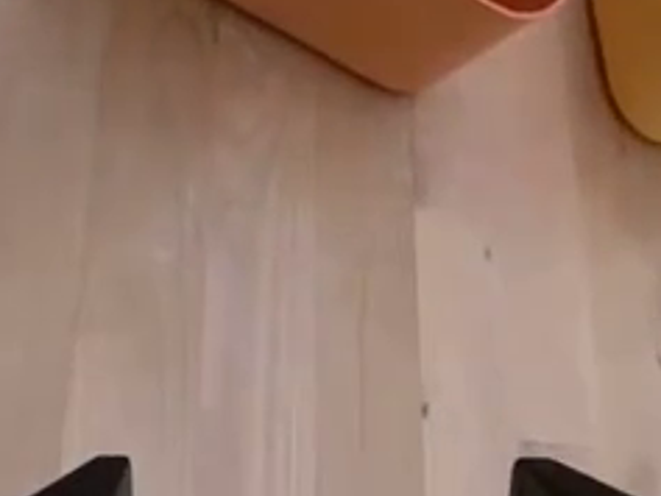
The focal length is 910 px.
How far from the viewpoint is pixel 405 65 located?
0.393m

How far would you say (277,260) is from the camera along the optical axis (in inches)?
13.93

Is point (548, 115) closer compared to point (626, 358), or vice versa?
point (626, 358)

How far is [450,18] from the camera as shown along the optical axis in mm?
360

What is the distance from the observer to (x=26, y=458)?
0.278 metres

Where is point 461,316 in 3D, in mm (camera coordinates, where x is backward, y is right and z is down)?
(-387, 54, 30)

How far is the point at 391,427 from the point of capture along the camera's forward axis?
34.8cm

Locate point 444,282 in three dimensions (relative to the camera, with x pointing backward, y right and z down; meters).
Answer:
(-0.390, 0.047, 0.016)

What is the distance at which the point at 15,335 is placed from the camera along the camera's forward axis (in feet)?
0.958

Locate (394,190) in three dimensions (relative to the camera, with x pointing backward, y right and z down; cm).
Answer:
(-39.7, 2.6, -2.4)

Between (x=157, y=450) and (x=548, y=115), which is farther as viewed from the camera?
(x=548, y=115)

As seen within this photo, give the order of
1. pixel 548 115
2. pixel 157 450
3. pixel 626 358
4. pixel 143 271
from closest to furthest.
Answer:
pixel 157 450
pixel 143 271
pixel 626 358
pixel 548 115

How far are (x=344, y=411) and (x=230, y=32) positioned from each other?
0.167 m

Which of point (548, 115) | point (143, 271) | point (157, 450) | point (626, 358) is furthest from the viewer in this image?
point (548, 115)

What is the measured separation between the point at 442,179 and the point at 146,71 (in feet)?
0.455

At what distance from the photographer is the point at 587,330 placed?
418 millimetres

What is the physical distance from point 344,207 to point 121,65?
10.6 cm

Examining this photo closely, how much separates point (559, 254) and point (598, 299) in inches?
1.09

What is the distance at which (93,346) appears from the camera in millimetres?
303

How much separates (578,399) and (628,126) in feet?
0.536

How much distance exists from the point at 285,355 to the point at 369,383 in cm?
3.6

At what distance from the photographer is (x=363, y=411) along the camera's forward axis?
1.132 ft
